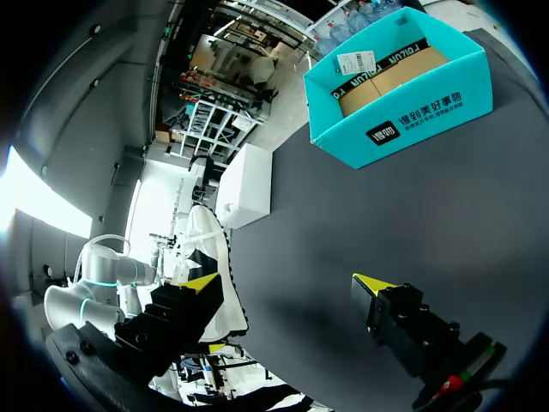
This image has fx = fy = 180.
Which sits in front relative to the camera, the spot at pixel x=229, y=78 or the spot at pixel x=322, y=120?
spot at pixel x=322, y=120
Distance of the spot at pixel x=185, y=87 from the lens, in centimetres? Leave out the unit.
221
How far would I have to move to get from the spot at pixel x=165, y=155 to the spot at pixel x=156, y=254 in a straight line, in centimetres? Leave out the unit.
376
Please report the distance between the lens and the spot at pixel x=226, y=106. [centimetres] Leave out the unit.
285
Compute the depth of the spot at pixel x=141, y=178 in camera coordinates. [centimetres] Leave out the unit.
349
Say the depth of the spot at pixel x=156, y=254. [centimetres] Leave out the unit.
139
